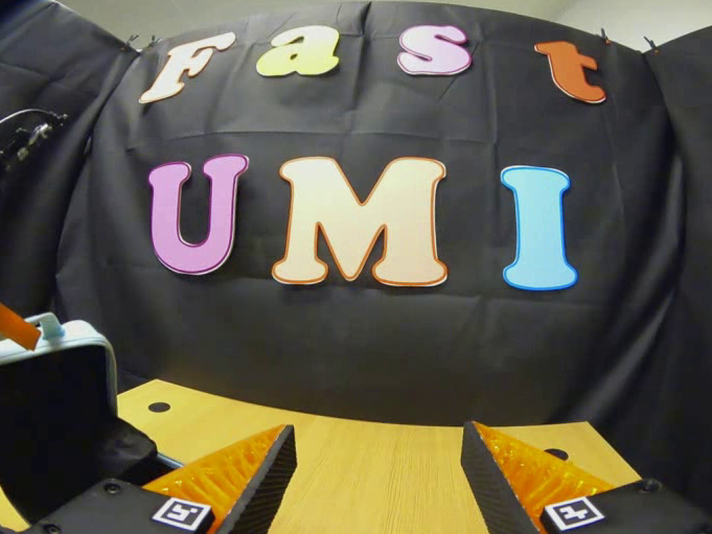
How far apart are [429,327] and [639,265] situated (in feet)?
1.884

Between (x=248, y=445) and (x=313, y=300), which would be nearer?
(x=248, y=445)

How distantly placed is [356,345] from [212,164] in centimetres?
63.6

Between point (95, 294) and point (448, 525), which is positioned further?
point (95, 294)

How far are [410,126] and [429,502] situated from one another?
894 millimetres

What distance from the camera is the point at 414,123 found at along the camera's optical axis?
741 millimetres

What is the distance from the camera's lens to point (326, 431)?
676 mm

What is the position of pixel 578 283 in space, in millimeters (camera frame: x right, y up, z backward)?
(508, -35, -644)

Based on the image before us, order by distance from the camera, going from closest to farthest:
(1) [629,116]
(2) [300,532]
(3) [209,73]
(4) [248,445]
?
(4) [248,445]
(2) [300,532]
(1) [629,116]
(3) [209,73]

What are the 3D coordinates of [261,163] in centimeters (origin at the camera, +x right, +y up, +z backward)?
(-23.7, 29.4, -77.7)

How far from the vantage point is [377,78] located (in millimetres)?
765

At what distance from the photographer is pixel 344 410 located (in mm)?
736

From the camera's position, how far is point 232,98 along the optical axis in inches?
31.74

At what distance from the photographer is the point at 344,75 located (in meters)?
0.776

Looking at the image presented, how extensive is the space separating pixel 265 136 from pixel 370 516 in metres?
0.946

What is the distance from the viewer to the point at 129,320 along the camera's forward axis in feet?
2.794

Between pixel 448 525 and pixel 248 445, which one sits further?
pixel 448 525

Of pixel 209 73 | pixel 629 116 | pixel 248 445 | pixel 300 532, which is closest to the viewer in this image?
pixel 248 445

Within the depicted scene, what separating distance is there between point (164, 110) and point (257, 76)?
0.334 m

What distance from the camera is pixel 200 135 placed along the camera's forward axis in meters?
0.808

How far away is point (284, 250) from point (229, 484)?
0.696 meters

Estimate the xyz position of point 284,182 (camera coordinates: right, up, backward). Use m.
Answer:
(-0.171, 0.230, -0.766)

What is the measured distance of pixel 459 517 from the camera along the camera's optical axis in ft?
1.201
